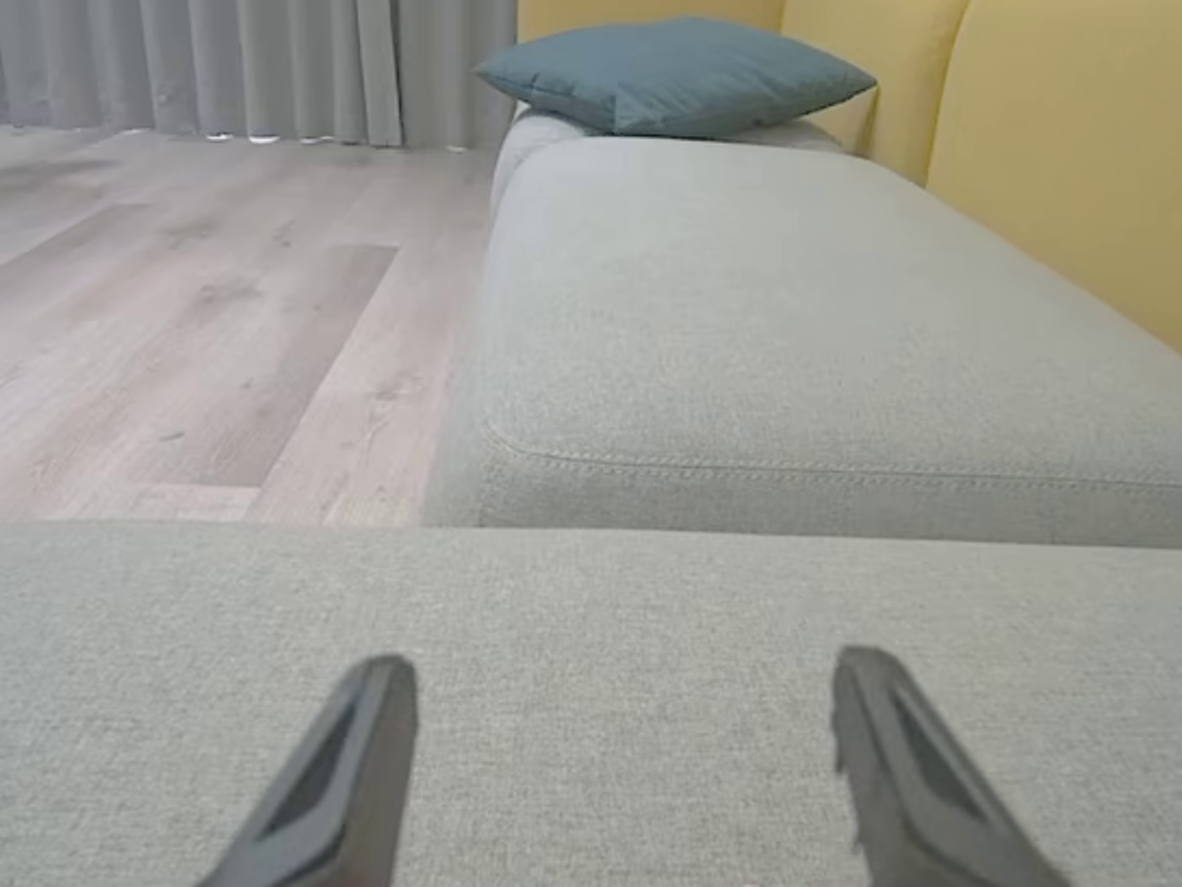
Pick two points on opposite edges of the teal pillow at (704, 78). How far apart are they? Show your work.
Actual size ≈ 63.8 cm
Edges: (482, 78), (872, 78)
Size in the image = 872 - 482 = 390 px
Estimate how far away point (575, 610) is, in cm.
37.7
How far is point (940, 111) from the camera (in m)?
1.51
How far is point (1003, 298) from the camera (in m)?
0.83
